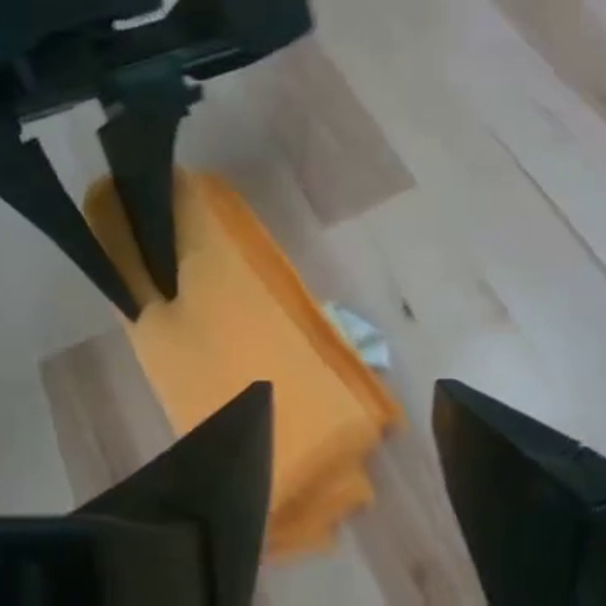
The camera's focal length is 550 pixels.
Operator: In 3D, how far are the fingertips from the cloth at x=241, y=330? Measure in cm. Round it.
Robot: 11cm
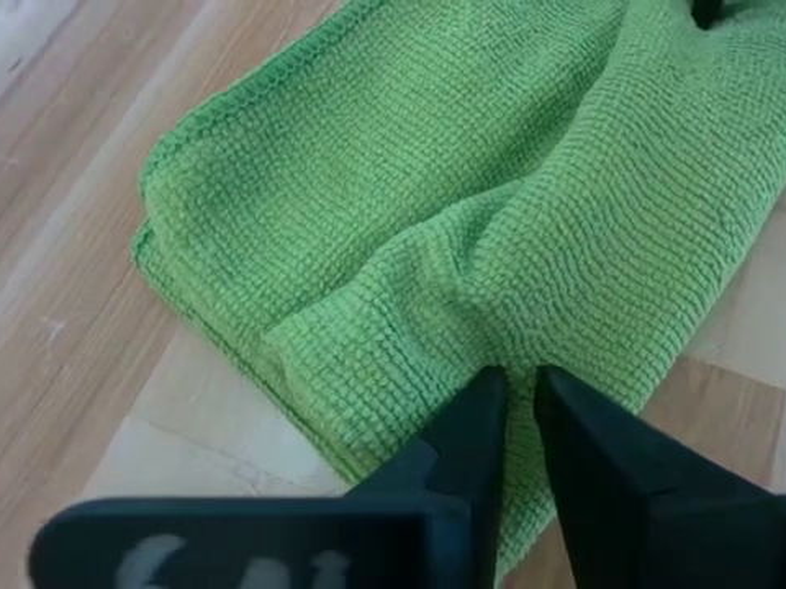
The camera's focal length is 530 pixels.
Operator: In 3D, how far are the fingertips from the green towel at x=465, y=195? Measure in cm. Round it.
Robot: 5cm
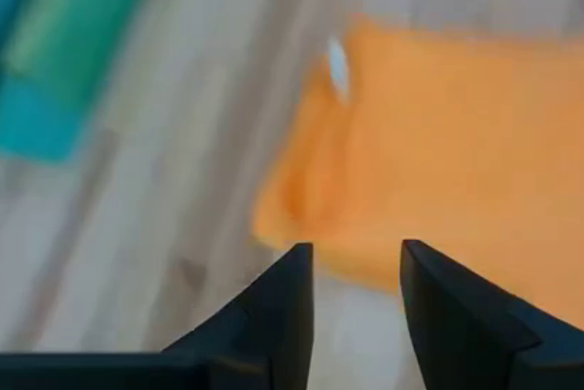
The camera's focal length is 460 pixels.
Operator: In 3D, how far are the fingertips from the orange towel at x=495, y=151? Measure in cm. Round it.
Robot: 17cm
